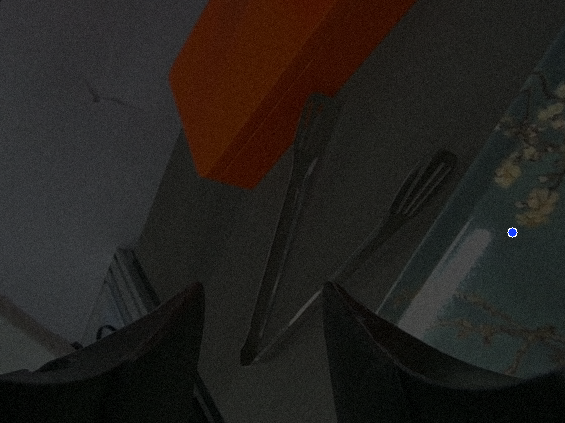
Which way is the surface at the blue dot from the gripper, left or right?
Right
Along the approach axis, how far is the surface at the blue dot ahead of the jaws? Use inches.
3.1 in
